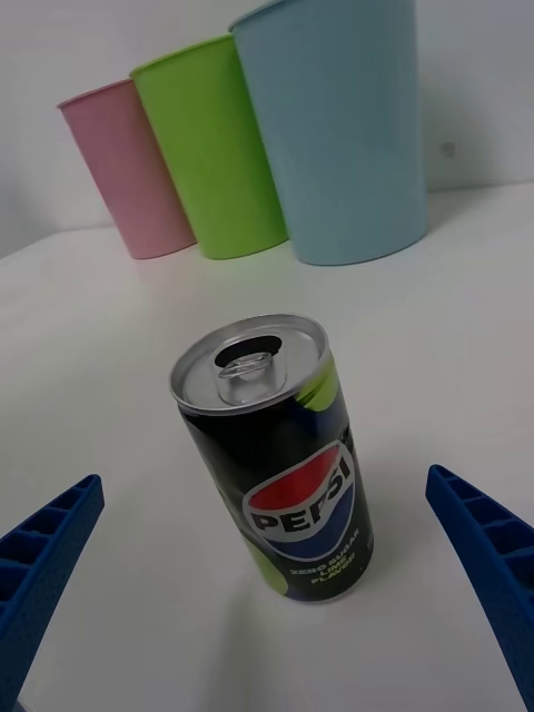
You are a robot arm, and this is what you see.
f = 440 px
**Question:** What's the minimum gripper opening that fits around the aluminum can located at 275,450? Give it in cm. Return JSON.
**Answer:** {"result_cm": 5.1}

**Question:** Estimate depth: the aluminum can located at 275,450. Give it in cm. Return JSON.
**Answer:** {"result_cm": 12.5}

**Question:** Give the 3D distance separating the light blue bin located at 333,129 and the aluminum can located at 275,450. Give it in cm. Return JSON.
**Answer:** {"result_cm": 33.2}

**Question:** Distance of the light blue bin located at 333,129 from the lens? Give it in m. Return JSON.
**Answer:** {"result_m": 0.367}

